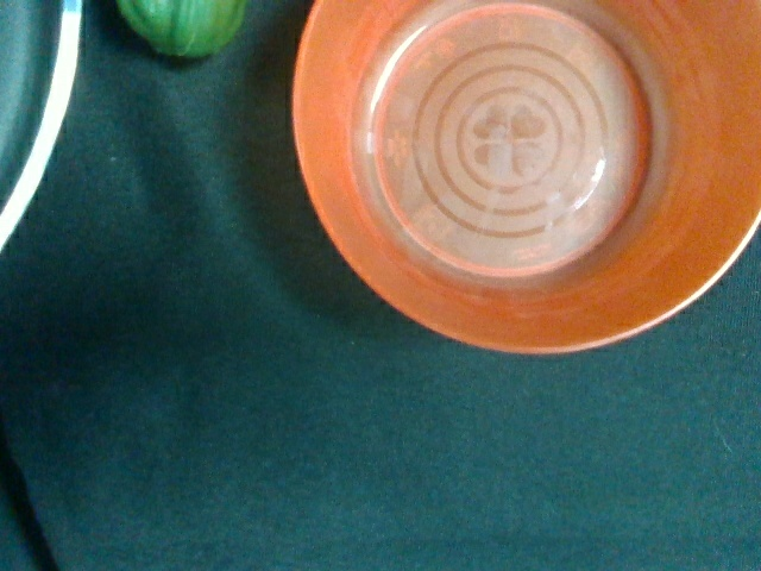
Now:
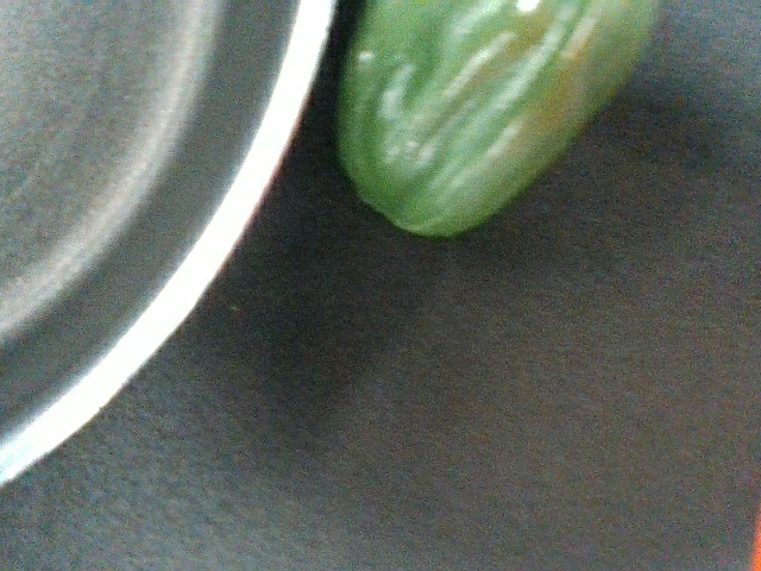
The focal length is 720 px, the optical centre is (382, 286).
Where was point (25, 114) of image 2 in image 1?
out of view
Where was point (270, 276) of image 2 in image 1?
[128, 130]
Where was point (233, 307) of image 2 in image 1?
[112, 158]
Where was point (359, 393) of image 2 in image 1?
[211, 186]
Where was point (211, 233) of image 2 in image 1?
[56, 81]
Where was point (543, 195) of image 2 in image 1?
[283, 19]
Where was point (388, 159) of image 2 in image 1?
[152, 11]
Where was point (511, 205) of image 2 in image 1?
[265, 32]
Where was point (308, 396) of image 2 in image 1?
[180, 199]
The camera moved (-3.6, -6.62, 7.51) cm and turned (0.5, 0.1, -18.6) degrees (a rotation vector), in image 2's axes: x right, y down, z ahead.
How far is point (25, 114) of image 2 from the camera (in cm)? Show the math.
Match in image 1: out of view, so can't triangulate
Depth: about 14.8 cm
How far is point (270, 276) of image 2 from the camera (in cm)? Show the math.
Match in image 1: (128, 130)
Lens distortion: small
With the camera's turn undone = (128, 130) rotated by (-0.5, -0.1, 18.6) degrees = (189, 64)
Parallax in y = 64 - 276 = -212 px
Pixels from centre = 64 - 286 = -222 px
Depth = (focal length * move down - pixels from centre * move ahead) / parallax = (720 * (-6.62) - (-222) * 7.51) / (-212) = (-4766.4 - (-1667.22)) / (-212) = -3099.18 / (-212) = 14.6 cm
